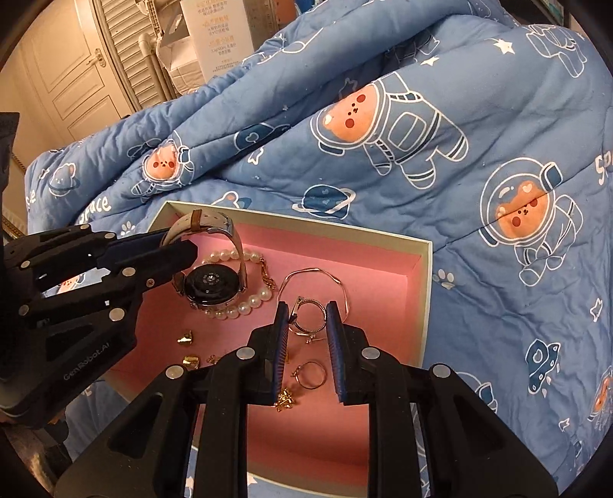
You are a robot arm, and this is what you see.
What depth does the camera see the watch at x=208, y=285 at?
Options: 0.217 meters | 0.310 meters | 0.153 meters
-> 0.153 meters
In this picture, how far from the camera is the blue astronaut-bear quilt at x=440, y=134?
Options: 0.260 meters | 0.119 meters
-> 0.119 meters
The surface at x=150, y=357 further away than the surface at x=367, y=373?
Options: Yes | No
-> Yes
please estimate depth for the surface at x=409, y=381
Options: 0.068 meters | 0.376 meters | 0.120 meters | 0.212 meters
-> 0.068 meters
The pink-lined box at x=417, y=261 or the surface at x=351, y=175, farther from camera?
Options: the pink-lined box at x=417, y=261 | the surface at x=351, y=175
-> the surface at x=351, y=175
